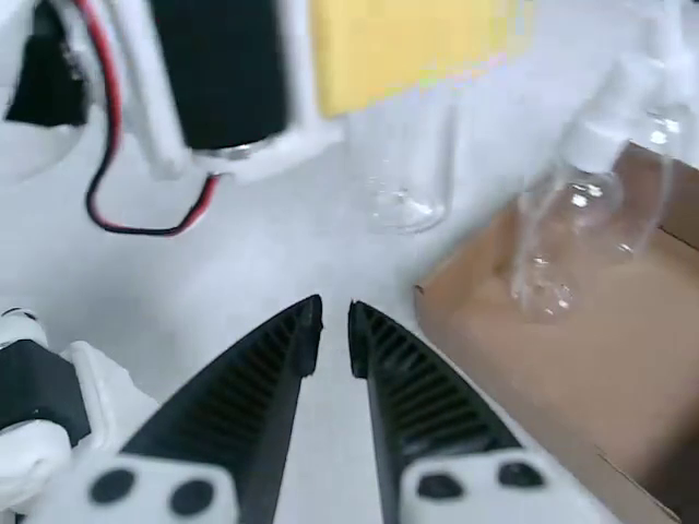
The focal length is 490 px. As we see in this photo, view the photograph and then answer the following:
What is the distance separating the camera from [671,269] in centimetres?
30.9

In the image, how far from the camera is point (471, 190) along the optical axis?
1.188 feet

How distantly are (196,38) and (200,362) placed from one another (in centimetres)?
24.7

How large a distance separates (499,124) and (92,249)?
1.109 feet

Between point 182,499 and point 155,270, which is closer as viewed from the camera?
point 182,499

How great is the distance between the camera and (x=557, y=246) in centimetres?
32.9

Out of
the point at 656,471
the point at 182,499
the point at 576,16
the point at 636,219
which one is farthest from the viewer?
the point at 576,16

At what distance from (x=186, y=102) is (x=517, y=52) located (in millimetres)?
427

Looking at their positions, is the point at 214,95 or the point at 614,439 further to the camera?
the point at 614,439

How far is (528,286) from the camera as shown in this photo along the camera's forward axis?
0.32 m

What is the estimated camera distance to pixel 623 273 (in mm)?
312

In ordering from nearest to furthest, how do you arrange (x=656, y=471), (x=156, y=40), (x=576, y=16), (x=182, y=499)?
(x=182, y=499) < (x=156, y=40) < (x=656, y=471) < (x=576, y=16)

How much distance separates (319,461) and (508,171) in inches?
9.56

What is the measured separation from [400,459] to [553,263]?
270 millimetres

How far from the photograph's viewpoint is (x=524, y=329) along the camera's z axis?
0.30 m

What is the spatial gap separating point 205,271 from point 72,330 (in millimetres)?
99

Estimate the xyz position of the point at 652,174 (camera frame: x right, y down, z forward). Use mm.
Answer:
(204, -61, 343)

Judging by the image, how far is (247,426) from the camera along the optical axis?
0.303 feet

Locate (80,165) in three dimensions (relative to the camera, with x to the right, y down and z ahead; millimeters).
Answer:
(-257, -90, 457)

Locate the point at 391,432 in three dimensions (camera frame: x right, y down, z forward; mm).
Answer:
(6, 31, 90)

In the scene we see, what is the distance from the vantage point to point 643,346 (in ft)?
0.93

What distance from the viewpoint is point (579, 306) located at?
0.993 feet

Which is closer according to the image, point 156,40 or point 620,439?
point 156,40
